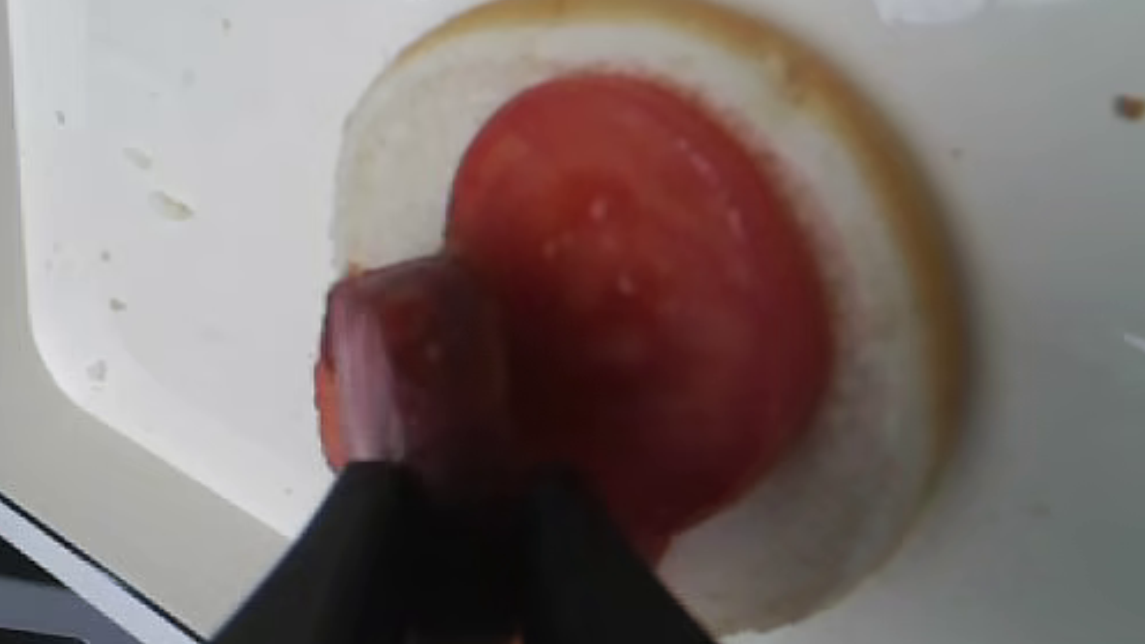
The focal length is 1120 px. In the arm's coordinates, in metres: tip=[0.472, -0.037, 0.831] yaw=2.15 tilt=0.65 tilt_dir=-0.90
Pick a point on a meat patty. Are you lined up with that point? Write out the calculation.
Meat patty: pixel (416, 358)
Spot straight below the gripper: (463, 553)
Gap right in the picture ~ -0.007 m
Gap up in the picture ~ 0.021 m
Picture right, in the arm's axes = (cos(yaw), sin(yaw)) = (cos(2.15), sin(2.15)) = (-0.547, 0.837)
Picture up, in the arm's axes = (-sin(yaw), cos(yaw)) = (-0.837, -0.547)
Move = gap right * picture right + gap up * picture up = -0.007 * (-0.547, 0.837) + 0.021 * (-0.837, -0.547) = (-0.014, -0.017) m
Goal = tip + move = (0.472, -0.037) + (-0.014, -0.017) = (0.458, -0.054) m
Distance to move = sqrt((-0.014)**2 + (-0.017)**2) = 0.022 m
Lined up (within 0.02 m)? 0.022 >= 0.02, so no
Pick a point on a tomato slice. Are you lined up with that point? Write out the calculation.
Tomato slice: pixel (642, 303)
Spot straight below the gripper: (463, 553)
Gap right in the picture ~ 0.002 m
Gap up in the picture ~ 0.018 m
Picture right, in the arm's axes = (cos(yaw), sin(yaw)) = (cos(2.15), sin(2.15)) = (-0.547, 0.837)
Picture up, in the arm's axes = (-sin(yaw), cos(yaw)) = (-0.837, -0.547)
Move = gap right * picture right + gap up * picture up = 0.002 * (-0.547, 0.837) + 0.018 * (-0.837, -0.547) = (-0.016, -0.008) m
Goal = tip + move = (0.472, -0.037) + (-0.016, -0.008) = (0.456, -0.045) m
Distance to move = sqrt((-0.016)**2 + (-0.008)**2) = 0.018 m
Lined up (within 0.02 m)? 0.018 < 0.02, so yes
